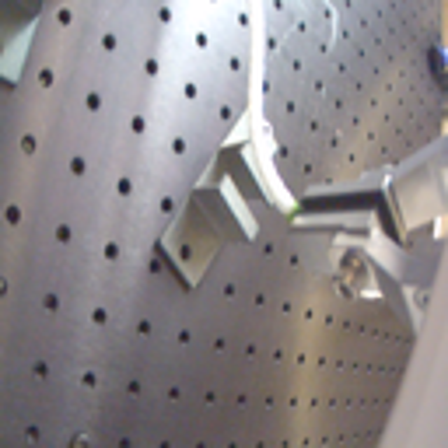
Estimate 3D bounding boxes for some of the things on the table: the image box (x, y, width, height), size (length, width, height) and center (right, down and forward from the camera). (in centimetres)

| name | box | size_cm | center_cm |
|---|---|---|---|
| metal bracket | [158, 116, 108, 171] | [7.6, 2.9, 2.9] | [0.3, -1.0, 19.4] |

